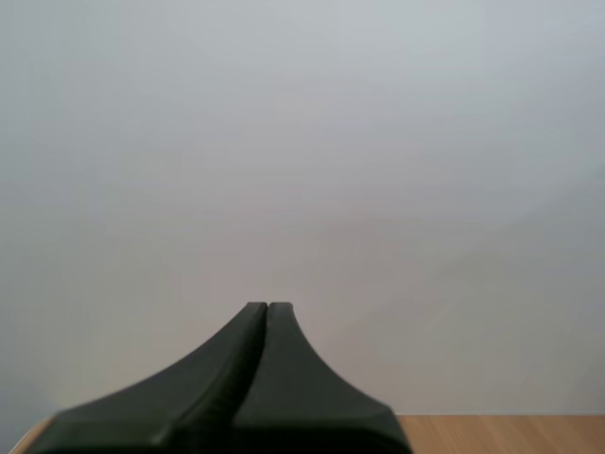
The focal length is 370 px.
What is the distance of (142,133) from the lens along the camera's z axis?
44.6 centimetres

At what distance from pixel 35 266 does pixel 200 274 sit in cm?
22.1

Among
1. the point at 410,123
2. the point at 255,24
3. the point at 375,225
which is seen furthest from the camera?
the point at 375,225

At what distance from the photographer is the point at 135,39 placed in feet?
1.353

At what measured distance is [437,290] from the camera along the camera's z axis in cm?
53.5

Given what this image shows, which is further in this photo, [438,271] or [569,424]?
[569,424]

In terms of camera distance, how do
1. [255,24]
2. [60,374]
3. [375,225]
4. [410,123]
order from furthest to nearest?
[60,374]
[375,225]
[410,123]
[255,24]

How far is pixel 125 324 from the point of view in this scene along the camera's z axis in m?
0.526

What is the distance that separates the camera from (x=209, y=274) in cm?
50.9

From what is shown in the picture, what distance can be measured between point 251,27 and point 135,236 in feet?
0.983

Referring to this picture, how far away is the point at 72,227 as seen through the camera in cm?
47.7

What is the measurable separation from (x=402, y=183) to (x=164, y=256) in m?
0.332

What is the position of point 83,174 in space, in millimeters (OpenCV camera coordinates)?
(-283, -65, 457)

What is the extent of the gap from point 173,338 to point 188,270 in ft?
0.372

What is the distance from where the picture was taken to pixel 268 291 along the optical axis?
521mm

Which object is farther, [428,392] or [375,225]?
[428,392]

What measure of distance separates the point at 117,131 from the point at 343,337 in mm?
413

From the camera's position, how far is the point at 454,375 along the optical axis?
578 mm

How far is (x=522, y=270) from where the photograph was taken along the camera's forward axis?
0.531m

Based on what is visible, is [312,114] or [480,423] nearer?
[312,114]

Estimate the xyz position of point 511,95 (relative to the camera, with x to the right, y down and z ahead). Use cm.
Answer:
(25.4, -16.4, 45.7)

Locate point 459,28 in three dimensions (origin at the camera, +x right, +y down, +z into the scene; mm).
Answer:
(177, -232, 429)

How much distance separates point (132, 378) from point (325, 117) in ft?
1.560
